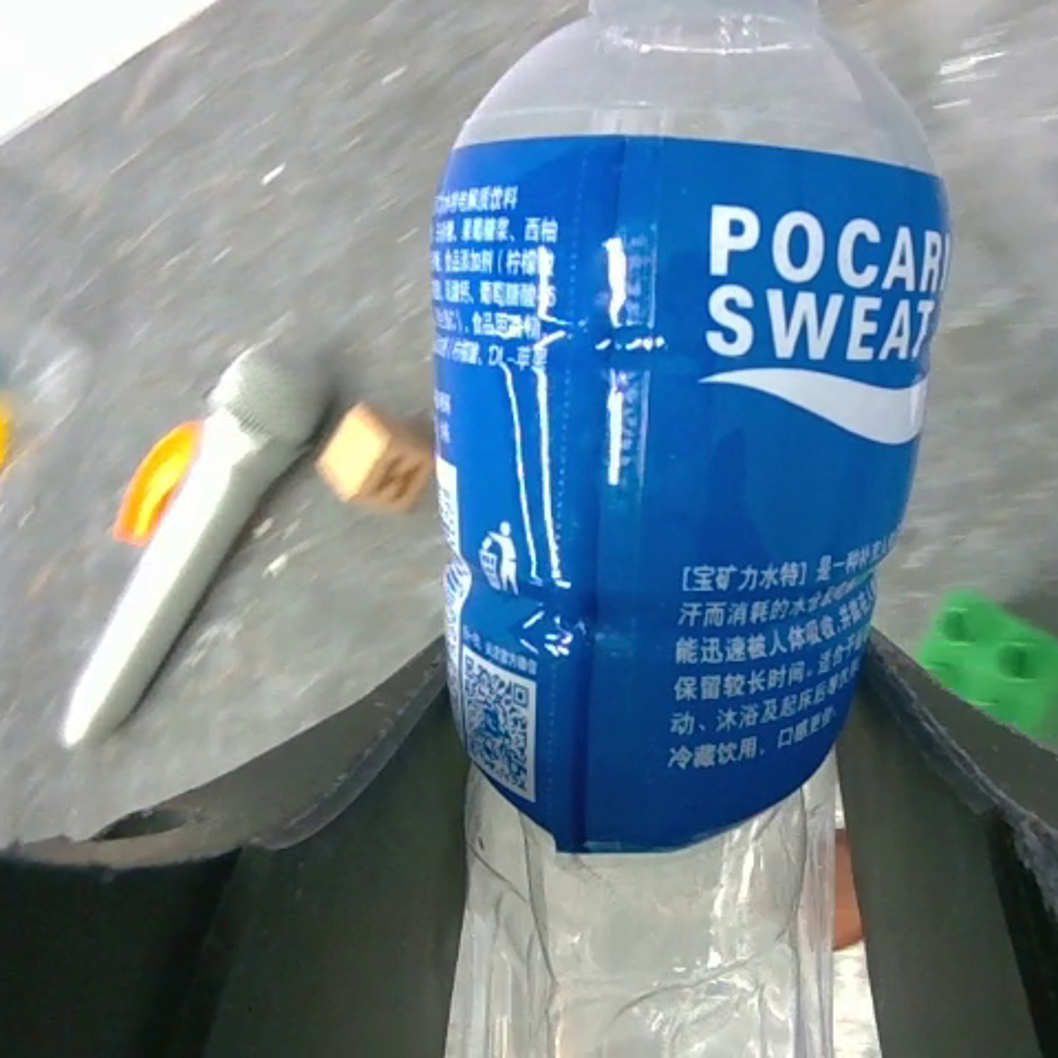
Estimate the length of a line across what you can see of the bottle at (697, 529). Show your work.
Actual size ≈ 4.8 cm
Edge pixels: (446, 529), (895, 529)
Size in pixels = 895 - 446 = 449 px
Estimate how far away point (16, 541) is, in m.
0.610
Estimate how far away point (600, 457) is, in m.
0.088
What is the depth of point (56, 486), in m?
0.592
